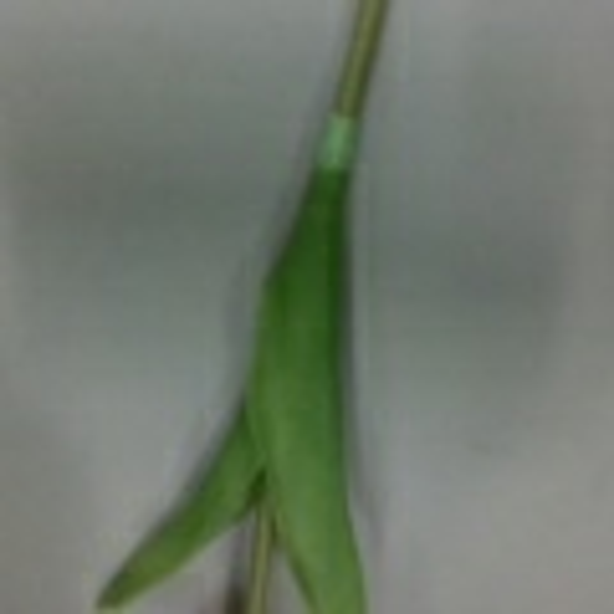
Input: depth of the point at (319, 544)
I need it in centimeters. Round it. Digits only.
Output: 16
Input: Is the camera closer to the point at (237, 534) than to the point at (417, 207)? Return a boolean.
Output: False
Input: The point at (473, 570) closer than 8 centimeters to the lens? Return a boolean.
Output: False
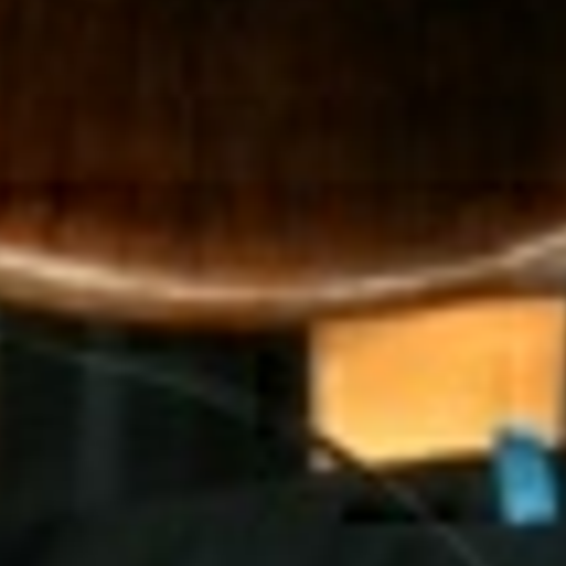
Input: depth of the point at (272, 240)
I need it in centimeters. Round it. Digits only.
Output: 14
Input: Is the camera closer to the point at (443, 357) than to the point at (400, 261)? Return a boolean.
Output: False
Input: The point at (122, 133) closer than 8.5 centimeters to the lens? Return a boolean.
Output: False
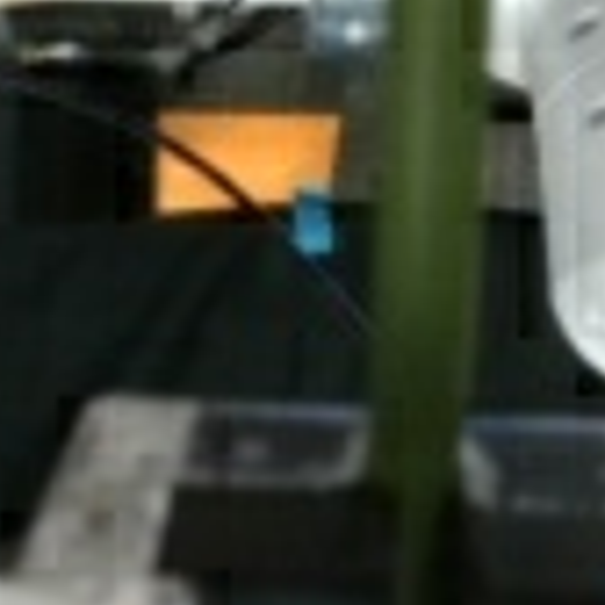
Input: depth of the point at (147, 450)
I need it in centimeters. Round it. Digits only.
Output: 7
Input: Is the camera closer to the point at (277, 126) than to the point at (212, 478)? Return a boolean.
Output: False
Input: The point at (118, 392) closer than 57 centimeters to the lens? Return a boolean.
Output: False
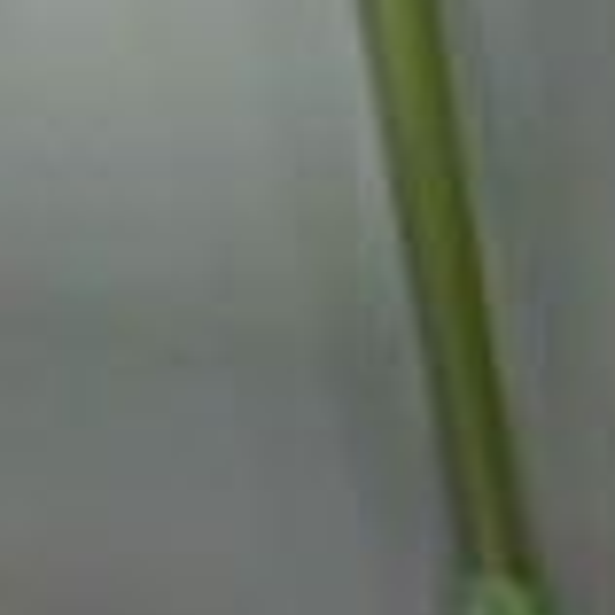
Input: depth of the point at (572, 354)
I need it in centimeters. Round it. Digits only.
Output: 9
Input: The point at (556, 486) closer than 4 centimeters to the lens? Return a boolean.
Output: False
